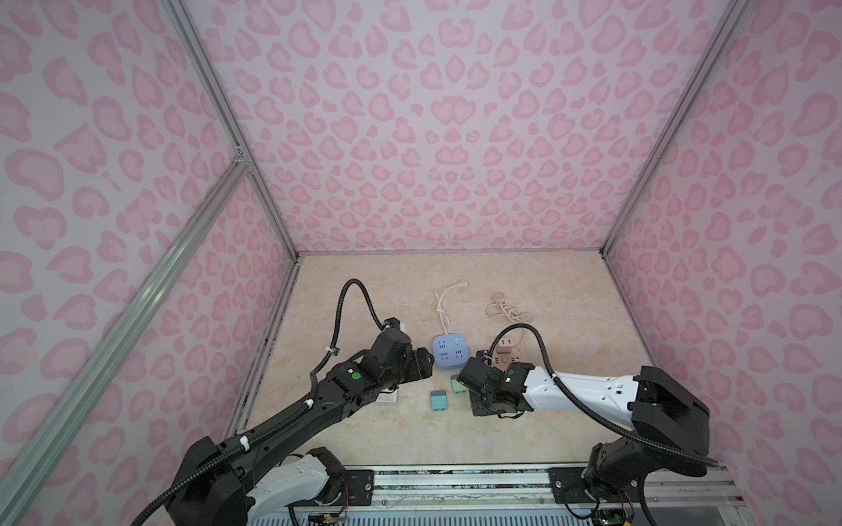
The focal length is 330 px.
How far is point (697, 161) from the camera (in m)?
0.848
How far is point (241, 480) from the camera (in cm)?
40.9
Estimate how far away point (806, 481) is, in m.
0.617
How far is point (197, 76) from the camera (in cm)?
77.6
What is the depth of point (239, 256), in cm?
95.9
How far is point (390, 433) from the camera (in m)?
0.833
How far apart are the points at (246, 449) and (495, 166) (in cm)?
92.2
